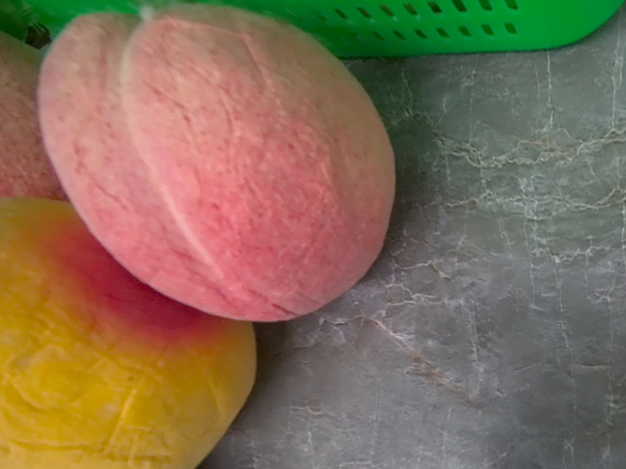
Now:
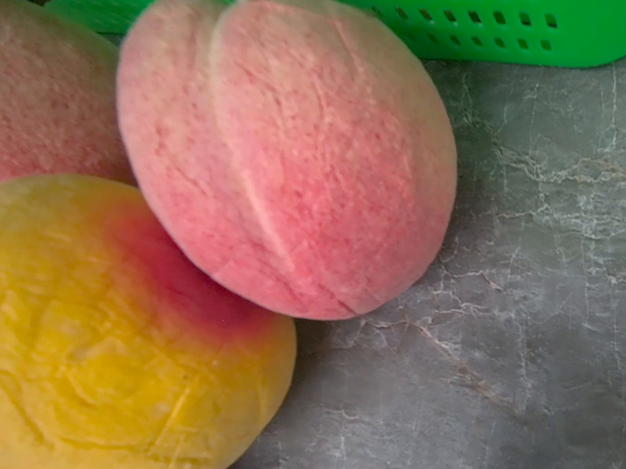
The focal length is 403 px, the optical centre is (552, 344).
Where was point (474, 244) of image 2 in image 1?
[422, 235]
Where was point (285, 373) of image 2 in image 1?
[244, 373]
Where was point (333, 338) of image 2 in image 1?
[295, 338]
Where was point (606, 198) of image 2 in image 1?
[545, 178]
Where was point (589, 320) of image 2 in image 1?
[536, 301]
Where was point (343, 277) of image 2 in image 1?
[273, 282]
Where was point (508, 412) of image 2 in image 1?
[462, 397]
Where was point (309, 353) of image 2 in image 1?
[274, 354]
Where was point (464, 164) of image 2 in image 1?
[408, 158]
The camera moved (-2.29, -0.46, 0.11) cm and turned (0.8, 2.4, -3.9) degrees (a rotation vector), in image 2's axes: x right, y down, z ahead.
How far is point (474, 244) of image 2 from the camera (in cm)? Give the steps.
In image 1: (422, 235)
Lens distortion: small, but non-square pixels can throw off triangulation
Depth: about 14.3 cm
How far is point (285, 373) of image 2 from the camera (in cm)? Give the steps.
In image 1: (244, 373)
Lens distortion: small
Without the rotation = (244, 373) rotated by (-0.8, -2.4, 3.9) degrees = (215, 357)
Shift in x = 215 - 285 = -70 px
Pixels from centre = 215 - 552 = -337 px
Depth = (focal length * move right - pixels from centre * move ahead) / shift = (403 * (-2.29) - (-337) * 0.11) / (-70) = (-922.87 - (-37.07)) / (-70) = -885.8 / (-70) = 12.7 cm
